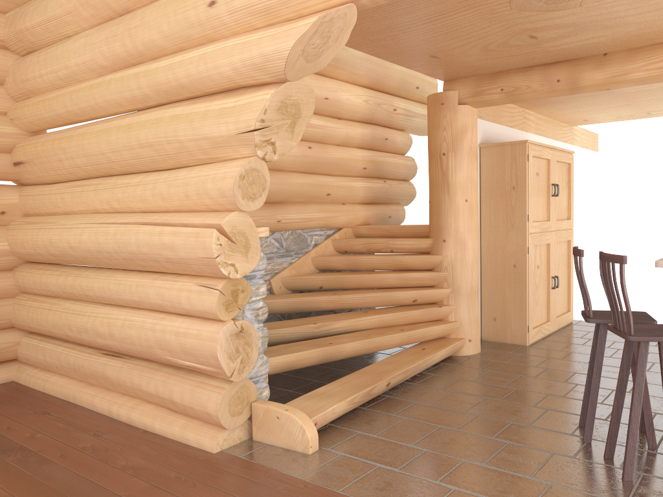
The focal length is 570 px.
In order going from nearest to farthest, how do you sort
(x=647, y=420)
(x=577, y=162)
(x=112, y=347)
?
(x=647, y=420) < (x=112, y=347) < (x=577, y=162)

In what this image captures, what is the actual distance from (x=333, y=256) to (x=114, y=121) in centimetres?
284

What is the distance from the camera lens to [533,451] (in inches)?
149

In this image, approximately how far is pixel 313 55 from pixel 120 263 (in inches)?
90.9

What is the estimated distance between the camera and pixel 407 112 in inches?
308

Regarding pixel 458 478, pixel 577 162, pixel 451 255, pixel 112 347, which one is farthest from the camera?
pixel 577 162

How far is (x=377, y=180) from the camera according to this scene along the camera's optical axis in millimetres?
7458

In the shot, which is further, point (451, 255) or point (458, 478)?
point (451, 255)

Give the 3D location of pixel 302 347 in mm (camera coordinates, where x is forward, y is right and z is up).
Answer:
(4914, -247, -845)

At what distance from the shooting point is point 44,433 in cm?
429

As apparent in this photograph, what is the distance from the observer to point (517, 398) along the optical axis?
15.9 ft

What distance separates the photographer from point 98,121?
4879mm

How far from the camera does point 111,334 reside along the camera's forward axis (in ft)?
15.1

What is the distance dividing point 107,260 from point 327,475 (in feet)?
8.06

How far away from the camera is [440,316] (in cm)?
629

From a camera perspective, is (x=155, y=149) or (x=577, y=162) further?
(x=577, y=162)

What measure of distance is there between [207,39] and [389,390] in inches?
129

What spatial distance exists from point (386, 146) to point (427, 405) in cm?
392

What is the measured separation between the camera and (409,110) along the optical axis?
25.7ft

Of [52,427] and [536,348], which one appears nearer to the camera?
[52,427]

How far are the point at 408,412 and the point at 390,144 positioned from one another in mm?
4094

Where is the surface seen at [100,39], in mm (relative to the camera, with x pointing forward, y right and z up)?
(4497, -1808, 1641)

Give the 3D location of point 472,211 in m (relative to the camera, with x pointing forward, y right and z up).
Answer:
(6.41, 1.58, 0.42)
